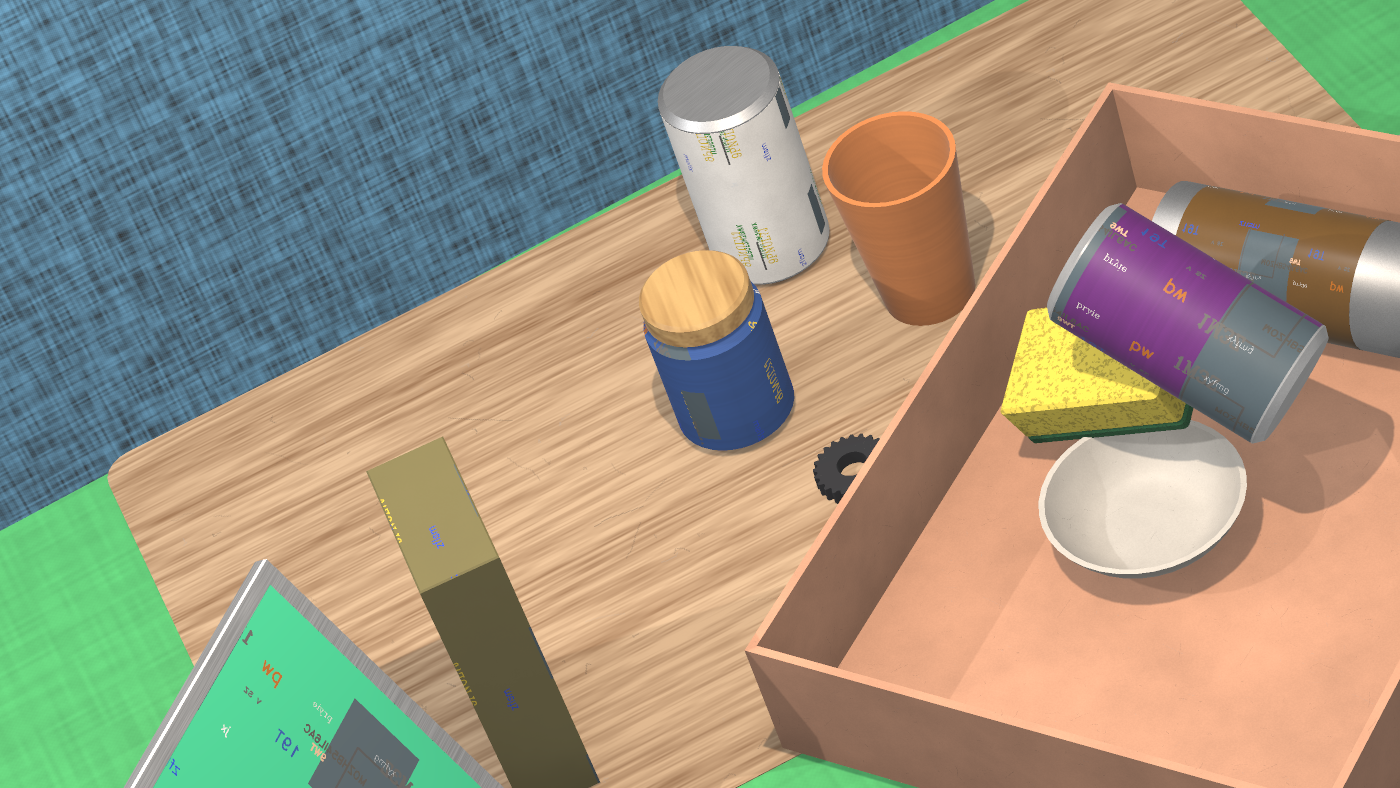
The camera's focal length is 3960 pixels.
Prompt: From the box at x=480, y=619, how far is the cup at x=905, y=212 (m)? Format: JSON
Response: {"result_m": 0.34}

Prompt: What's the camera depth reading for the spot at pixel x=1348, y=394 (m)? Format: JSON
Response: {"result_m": 1.98}

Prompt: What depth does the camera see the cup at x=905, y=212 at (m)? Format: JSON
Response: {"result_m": 2.02}

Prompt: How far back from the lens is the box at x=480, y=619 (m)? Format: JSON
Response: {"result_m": 1.84}

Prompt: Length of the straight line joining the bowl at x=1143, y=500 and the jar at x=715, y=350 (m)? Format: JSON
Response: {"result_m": 0.23}

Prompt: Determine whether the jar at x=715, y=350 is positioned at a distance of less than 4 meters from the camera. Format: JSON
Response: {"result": true}

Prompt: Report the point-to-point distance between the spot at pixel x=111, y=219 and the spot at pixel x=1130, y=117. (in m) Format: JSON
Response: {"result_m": 0.65}

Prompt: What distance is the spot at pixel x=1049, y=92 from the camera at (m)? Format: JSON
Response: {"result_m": 2.19}

